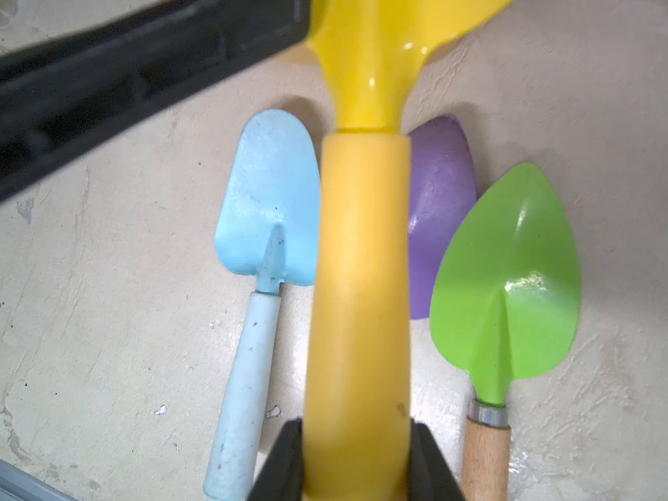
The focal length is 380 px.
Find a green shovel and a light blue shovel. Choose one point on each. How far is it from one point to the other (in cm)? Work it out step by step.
Green shovel: pixel (506, 284), depth ≈ 19.7 cm
Light blue shovel: pixel (269, 214), depth ≈ 22.7 cm
Gap across the image ≈ 13.6 cm
Depth gap = 22.7 − 19.7 = 3.0 cm
Straight-line distance = √(gap across the image² + depth gap²) = √(13.6² + 3.0²) = 13.9 cm
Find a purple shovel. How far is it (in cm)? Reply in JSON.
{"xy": [444, 193], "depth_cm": 19.9}
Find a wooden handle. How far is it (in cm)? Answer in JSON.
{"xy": [484, 471], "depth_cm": 18.2}
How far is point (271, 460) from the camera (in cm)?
6.5
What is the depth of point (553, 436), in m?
0.197
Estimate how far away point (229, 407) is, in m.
0.205
